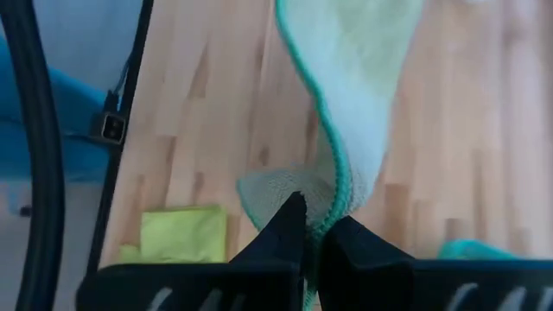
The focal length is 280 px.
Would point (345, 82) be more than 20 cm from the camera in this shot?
nope
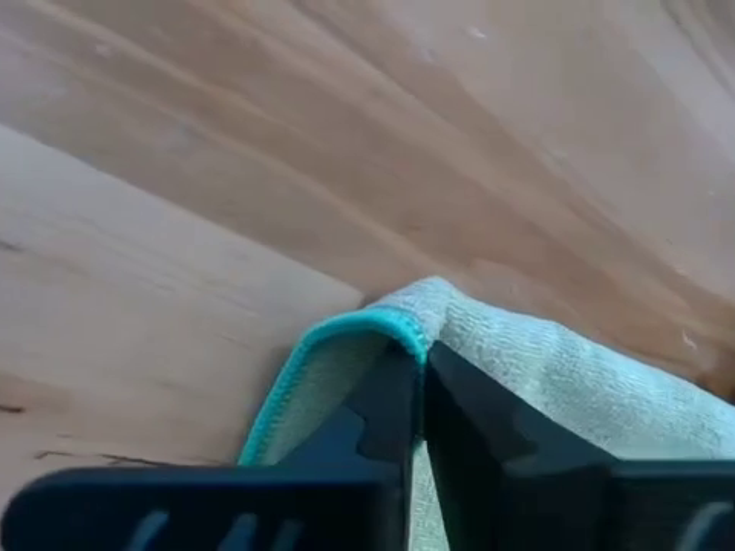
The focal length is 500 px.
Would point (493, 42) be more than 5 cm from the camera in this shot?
yep
